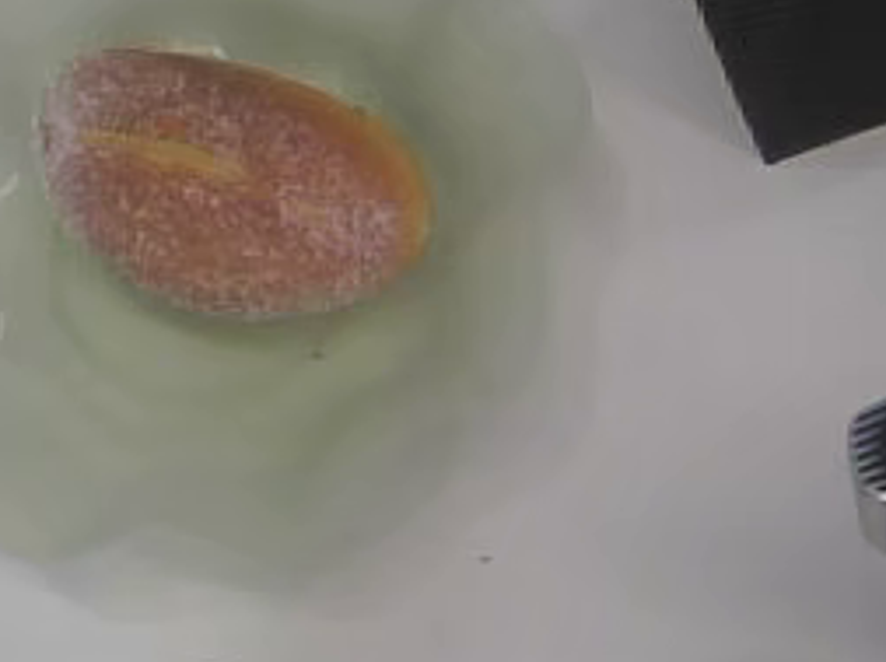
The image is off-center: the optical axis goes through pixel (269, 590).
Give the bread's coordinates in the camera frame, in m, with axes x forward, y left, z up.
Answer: (0.449, 0.007, 0.103)
